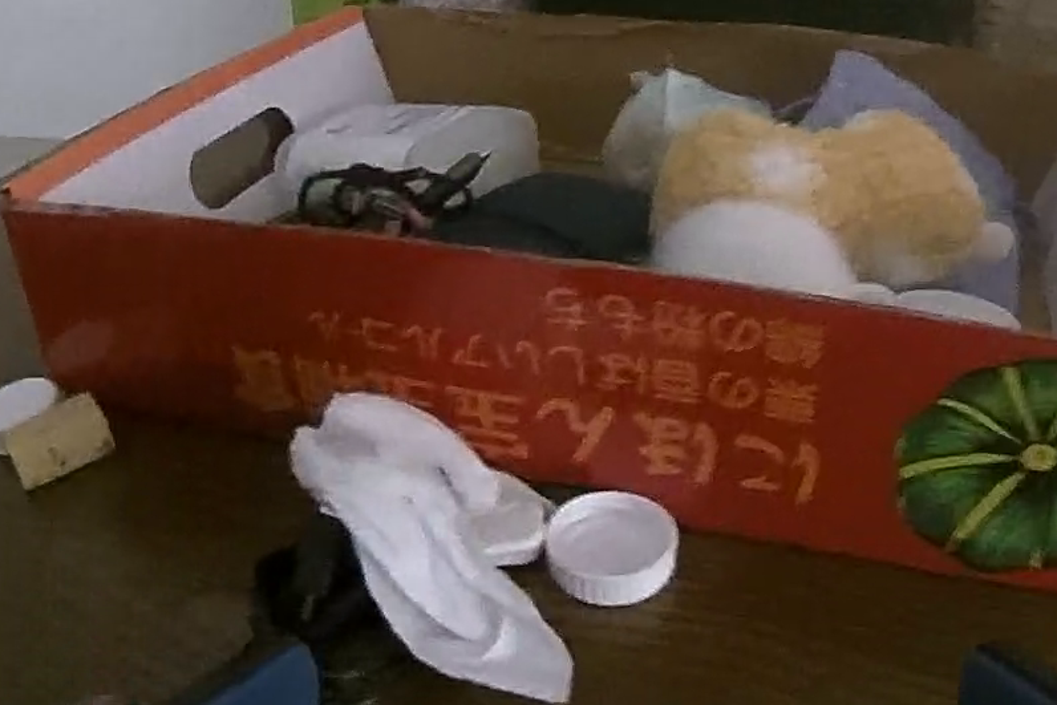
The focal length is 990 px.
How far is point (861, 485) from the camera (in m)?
0.218
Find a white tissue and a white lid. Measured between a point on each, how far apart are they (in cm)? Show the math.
White tissue: pixel (376, 464), depth ~ 19.6 cm
White lid: pixel (612, 542), depth ~ 22.7 cm
Difference in the image plane ~ 5.1 cm
Depth difference = 22.7 - 19.6 = 3.1 cm
Straight-line distance = sqrt(difference in the image plane**2 + depth difference**2) = sqrt(5.1**2 + 3.1**2) = 6.0 cm
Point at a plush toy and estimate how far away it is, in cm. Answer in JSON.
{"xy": [753, 199], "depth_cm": 26.9}
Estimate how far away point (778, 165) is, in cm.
27.4
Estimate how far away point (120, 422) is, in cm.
27.6
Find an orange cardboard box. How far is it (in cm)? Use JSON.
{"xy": [1040, 458], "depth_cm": 20.0}
